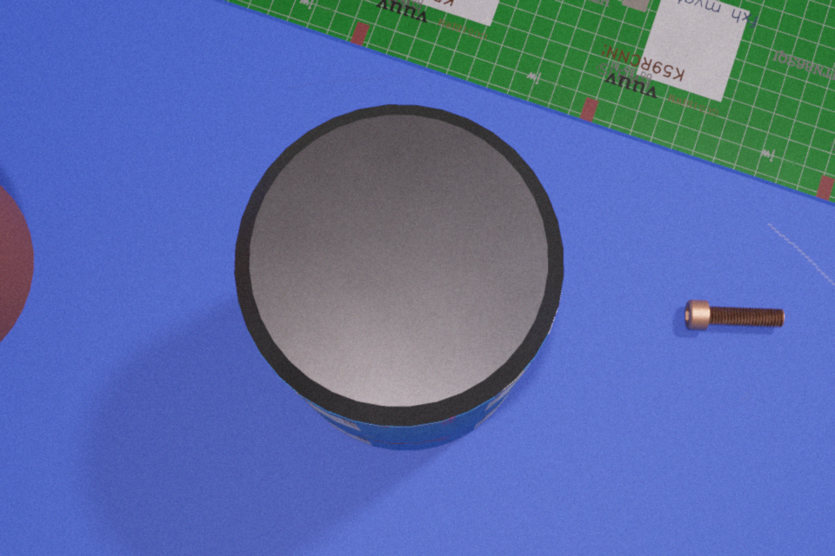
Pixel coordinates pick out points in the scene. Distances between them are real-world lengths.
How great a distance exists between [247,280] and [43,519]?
0.143 metres

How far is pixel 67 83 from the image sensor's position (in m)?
0.380

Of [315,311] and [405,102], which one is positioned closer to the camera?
[315,311]

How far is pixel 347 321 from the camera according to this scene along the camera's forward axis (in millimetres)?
253

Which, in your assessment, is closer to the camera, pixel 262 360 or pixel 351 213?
pixel 351 213

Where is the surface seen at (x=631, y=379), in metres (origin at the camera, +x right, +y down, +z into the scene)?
(0.066, 0.032, 0.360)

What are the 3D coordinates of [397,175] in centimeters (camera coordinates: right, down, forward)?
(-0.4, -2.3, 25.9)

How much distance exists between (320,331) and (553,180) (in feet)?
0.471

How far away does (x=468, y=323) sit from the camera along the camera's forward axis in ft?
0.828

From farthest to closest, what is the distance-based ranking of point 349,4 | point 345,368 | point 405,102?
point 349,4 > point 405,102 > point 345,368

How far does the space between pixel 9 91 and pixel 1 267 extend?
0.071m

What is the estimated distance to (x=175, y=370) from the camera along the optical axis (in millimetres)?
361

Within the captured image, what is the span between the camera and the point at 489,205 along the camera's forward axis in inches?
10.14

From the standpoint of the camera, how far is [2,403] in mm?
360

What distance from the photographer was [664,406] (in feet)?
1.175

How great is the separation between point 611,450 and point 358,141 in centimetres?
14.6

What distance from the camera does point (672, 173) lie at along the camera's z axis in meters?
0.373
